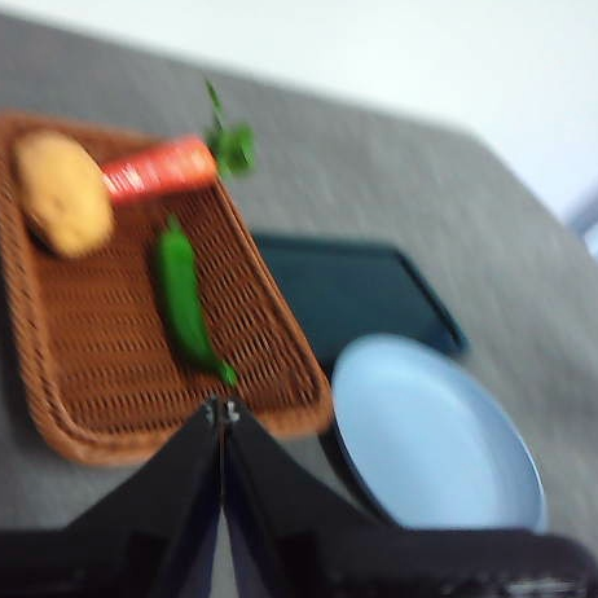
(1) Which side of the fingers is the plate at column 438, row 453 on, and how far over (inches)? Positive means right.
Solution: 7.0
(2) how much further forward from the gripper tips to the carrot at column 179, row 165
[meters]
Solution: 0.365
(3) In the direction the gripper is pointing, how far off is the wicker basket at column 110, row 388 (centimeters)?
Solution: 21.6
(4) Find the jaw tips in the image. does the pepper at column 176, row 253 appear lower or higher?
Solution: higher
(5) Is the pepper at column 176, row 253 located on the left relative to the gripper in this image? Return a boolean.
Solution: true
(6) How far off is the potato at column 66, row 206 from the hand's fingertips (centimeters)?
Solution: 29.6
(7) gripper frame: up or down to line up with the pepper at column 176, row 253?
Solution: down
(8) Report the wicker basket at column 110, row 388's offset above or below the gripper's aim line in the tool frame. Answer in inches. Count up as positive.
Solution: -4.5
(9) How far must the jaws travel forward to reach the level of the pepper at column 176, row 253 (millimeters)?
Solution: 309
